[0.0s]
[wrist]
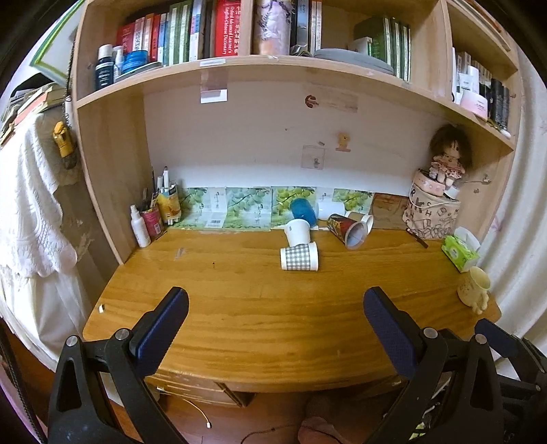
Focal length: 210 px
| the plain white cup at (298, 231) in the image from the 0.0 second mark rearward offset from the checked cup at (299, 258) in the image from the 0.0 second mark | 7 centimetres |
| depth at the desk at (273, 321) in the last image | 35 centimetres |
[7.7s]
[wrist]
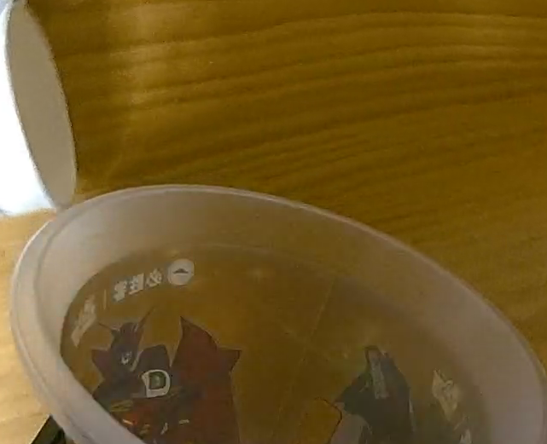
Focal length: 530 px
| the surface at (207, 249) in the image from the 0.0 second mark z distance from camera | 53 centimetres |
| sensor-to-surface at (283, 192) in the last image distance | 21 centimetres |
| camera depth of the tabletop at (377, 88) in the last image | 23 centimetres |
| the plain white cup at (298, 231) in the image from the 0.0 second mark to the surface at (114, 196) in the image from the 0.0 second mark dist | 51 centimetres |
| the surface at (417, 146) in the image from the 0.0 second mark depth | 59 centimetres |
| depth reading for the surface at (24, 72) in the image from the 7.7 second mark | 14 centimetres |
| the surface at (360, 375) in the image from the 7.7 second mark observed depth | 11 centimetres |
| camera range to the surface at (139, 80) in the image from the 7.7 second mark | 21 centimetres |
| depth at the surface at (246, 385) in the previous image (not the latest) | 26 centimetres |
